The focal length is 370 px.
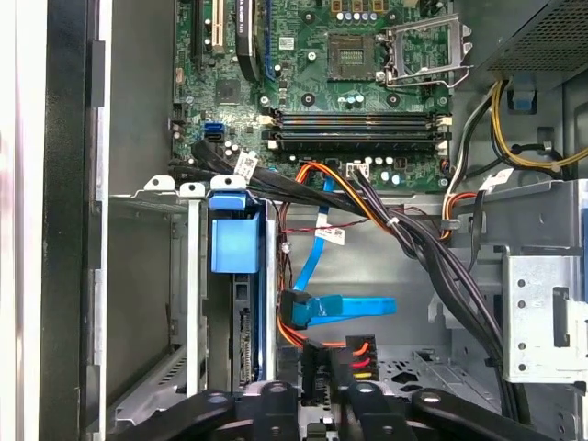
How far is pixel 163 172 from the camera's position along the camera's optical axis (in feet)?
0.97

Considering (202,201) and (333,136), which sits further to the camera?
(333,136)

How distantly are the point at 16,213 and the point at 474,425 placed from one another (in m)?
0.40

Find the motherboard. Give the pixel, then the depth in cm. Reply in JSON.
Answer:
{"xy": [349, 65], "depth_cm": 32.1}

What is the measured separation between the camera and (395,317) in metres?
0.33

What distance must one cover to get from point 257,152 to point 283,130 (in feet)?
0.10

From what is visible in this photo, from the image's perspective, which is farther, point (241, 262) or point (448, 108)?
point (448, 108)

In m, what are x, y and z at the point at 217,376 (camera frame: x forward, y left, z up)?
(0.182, 0.037, -0.076)

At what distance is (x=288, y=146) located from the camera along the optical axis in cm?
30.4

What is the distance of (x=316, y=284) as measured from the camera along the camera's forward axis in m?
0.34

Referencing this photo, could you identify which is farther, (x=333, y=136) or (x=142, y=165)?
(x=333, y=136)

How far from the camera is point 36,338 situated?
1.119 feet

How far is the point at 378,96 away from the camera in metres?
0.32

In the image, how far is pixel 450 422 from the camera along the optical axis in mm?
100

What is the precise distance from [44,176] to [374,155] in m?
0.24

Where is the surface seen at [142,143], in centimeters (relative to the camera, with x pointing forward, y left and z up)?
(25.1, 10.3, 5.6)

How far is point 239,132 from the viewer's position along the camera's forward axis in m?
0.32

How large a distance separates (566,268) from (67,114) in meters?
0.24
